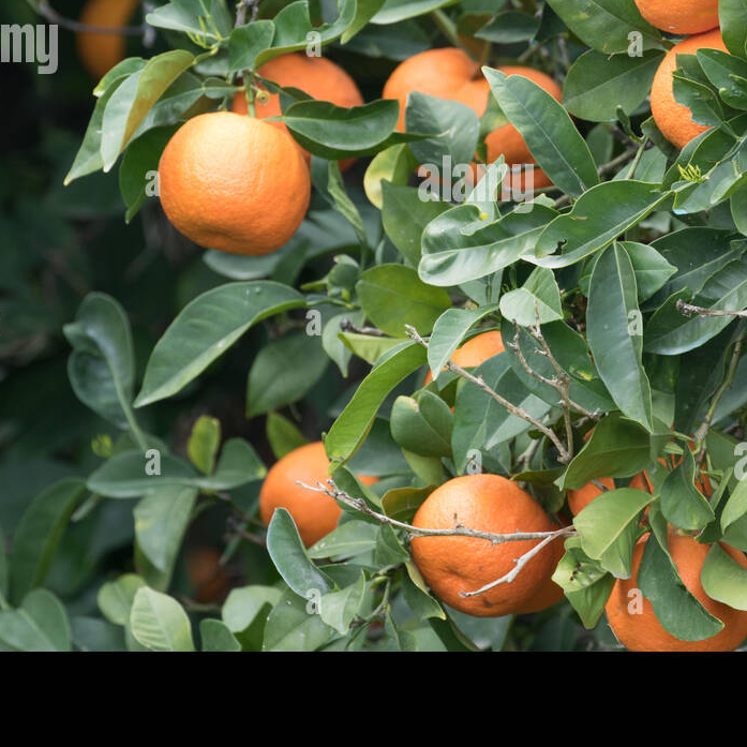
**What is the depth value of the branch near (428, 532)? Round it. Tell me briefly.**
83 centimeters from the camera.

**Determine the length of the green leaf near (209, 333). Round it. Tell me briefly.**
close to 10 centimeters

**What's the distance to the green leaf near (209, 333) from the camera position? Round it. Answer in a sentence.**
I'd estimate 101 centimeters.

